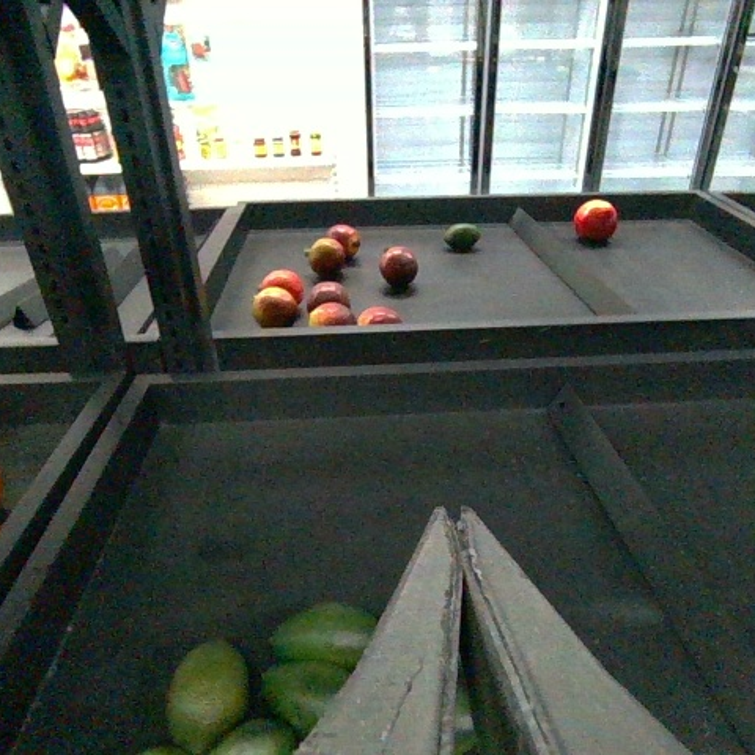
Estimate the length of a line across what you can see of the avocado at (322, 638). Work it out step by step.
Actual size ≈ 4.8 cm
Opposite edges: (319, 659), (328, 603)
Apparent size = √((328 - 319)² + (659 - 603)²) = 57 px
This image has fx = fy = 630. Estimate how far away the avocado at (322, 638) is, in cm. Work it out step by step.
Distance = focal length · actual size / apparent size = 630 · 4.8 / 57 = 53.1 cm
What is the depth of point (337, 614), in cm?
54.3
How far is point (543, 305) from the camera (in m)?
1.154
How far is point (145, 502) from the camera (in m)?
0.732
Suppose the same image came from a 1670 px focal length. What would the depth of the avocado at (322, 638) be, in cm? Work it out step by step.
Distance = focal length · actual size / apparent size = 1670 · 4.8 / 57 = 140.6 cm
